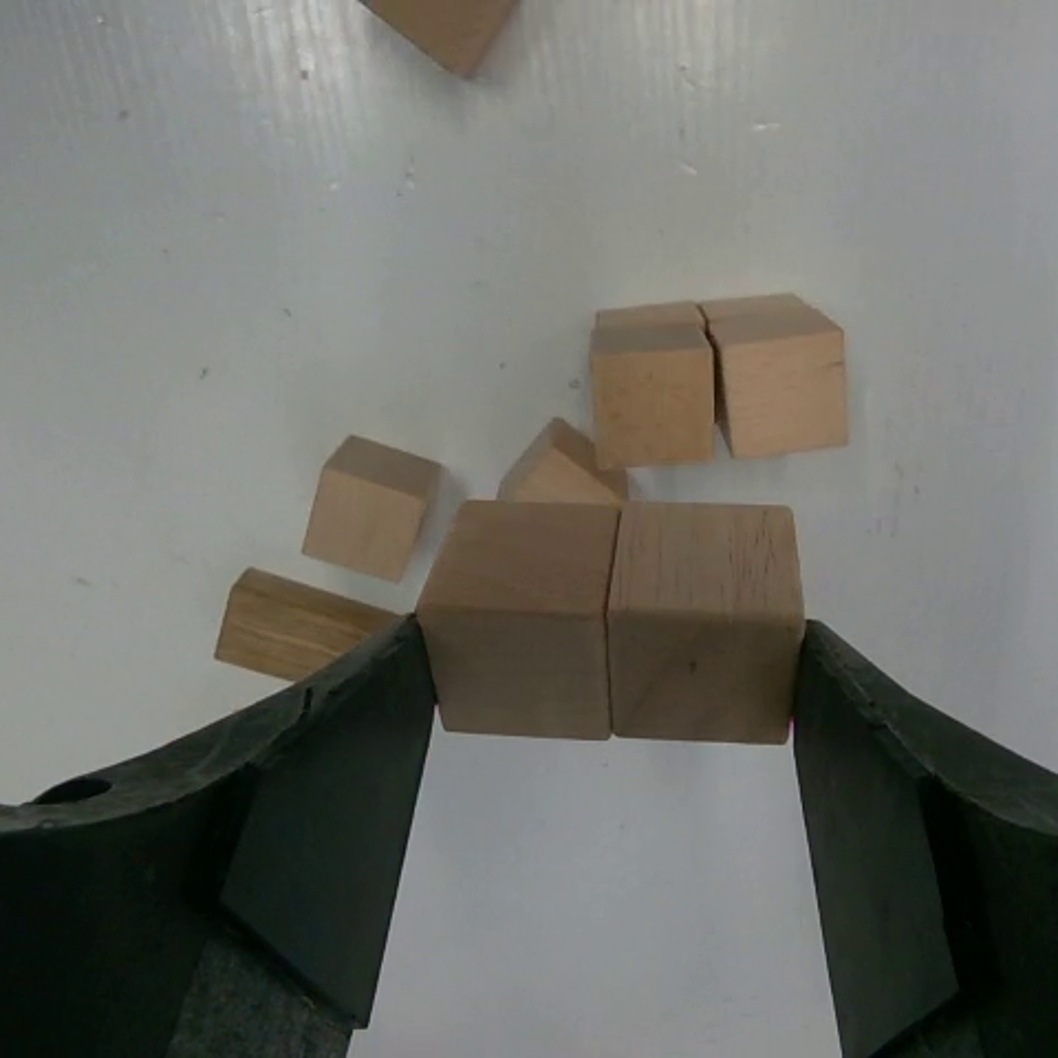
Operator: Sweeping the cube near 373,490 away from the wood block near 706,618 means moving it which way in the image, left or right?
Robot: Left
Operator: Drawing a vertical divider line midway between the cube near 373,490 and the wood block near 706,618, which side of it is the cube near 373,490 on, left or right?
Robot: Left
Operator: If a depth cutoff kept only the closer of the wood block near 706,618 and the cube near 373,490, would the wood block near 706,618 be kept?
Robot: Yes
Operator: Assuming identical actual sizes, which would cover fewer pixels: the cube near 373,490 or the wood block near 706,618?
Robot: The cube
